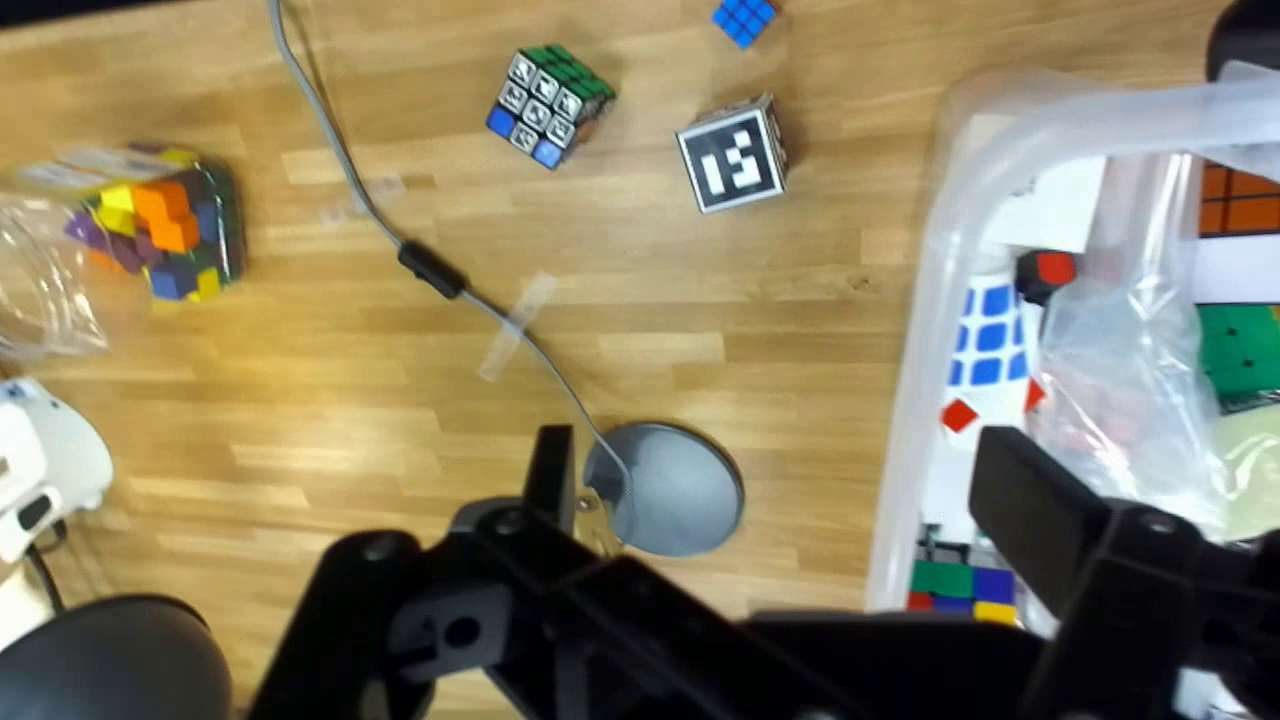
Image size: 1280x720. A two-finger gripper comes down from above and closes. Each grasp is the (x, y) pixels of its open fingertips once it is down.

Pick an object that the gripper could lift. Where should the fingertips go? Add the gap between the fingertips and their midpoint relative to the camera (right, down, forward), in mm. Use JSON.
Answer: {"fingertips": [[426, 289], [447, 246]], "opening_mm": 49, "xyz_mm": [-171, -81, 620]}

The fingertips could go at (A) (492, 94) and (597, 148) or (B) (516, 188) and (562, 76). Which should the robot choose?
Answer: A

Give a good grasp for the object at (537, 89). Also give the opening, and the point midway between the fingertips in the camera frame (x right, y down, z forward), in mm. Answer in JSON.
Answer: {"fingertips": [[502, 59], [602, 149]], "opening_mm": 89, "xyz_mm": [-60, -178, 505]}

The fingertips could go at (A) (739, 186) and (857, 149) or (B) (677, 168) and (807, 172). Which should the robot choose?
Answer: B

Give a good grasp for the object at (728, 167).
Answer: [[681, 168], [795, 132]]

